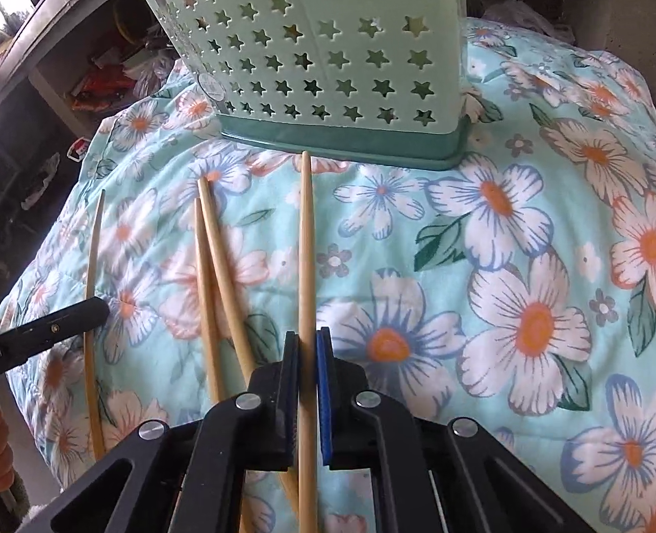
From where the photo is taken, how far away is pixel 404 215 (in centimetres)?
14.6

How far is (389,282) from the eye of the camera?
0.447 ft

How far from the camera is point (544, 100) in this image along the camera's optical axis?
0.514 feet

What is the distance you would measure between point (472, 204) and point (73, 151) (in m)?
1.10

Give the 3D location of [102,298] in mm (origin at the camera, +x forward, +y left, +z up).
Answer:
(173, 153, -22)

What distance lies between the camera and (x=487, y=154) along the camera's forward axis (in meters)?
0.15

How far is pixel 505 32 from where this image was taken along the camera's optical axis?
0.24 metres

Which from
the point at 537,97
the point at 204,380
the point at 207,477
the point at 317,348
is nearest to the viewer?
the point at 207,477

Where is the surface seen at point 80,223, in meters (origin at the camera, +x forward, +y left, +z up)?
(0.218, 0.223, 0.039)

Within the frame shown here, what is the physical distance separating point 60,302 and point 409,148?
0.895 feet

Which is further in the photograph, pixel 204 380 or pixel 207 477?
pixel 204 380

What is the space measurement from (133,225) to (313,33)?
0.17 m

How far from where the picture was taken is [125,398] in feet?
0.45

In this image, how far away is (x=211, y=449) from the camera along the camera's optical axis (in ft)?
0.20

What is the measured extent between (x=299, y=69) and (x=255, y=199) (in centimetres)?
7.7

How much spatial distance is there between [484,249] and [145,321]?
18.2 centimetres

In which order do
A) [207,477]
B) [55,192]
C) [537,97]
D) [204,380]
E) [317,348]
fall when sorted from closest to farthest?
1. [207,477]
2. [317,348]
3. [204,380]
4. [537,97]
5. [55,192]

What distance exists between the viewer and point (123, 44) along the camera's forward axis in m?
0.74

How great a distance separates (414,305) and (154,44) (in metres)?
0.64

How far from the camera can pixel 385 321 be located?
13.0 centimetres

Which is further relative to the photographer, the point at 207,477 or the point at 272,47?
the point at 272,47

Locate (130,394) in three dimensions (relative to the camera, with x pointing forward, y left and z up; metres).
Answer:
(0.138, 0.108, -0.071)

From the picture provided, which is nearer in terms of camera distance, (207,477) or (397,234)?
(207,477)
